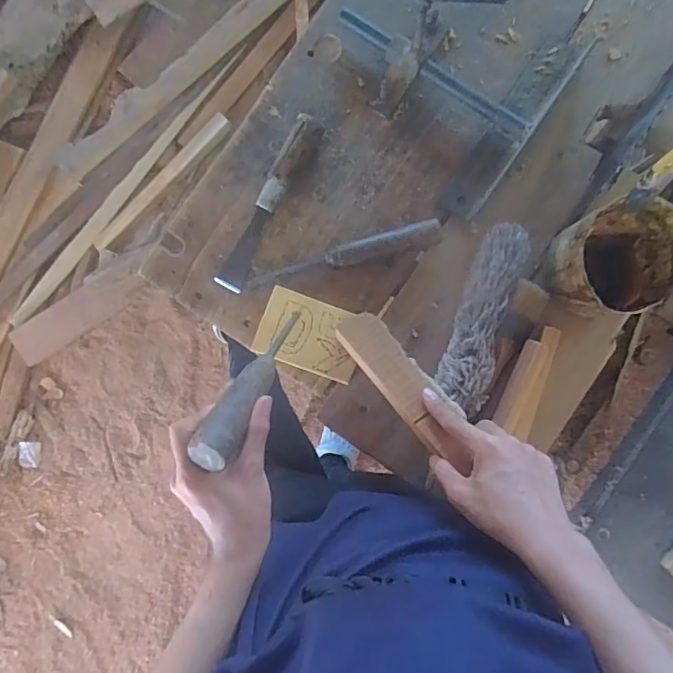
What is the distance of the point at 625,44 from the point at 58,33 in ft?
4.839

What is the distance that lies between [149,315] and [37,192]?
18.97 inches

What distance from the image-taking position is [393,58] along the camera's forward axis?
631 millimetres

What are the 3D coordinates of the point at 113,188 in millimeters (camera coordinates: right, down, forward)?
(-636, -422, 1472)

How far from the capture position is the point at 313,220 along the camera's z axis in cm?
64.7

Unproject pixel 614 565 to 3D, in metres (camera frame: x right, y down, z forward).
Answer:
(0.366, 0.301, 0.677)

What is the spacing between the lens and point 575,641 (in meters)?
0.387

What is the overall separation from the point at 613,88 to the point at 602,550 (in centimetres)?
59.2

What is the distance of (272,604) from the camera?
0.444 metres

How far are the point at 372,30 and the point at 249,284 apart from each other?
13.51 inches

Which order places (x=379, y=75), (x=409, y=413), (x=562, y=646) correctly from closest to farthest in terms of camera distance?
(x=562, y=646)
(x=409, y=413)
(x=379, y=75)

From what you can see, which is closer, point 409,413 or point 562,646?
point 562,646

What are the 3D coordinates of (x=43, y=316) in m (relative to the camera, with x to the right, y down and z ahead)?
(-0.835, -0.056, 1.471)

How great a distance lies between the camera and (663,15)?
2.114 ft

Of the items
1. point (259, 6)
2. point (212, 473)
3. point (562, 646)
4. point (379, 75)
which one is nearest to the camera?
point (562, 646)

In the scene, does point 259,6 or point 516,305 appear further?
point 259,6

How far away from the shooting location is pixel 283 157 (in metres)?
0.617

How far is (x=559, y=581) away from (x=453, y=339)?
28.1cm

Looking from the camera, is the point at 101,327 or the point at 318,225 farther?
the point at 101,327

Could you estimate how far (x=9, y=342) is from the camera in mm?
1484

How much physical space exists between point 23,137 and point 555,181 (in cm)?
151.3

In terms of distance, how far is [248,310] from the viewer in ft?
2.119

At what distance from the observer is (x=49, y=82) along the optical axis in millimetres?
1476
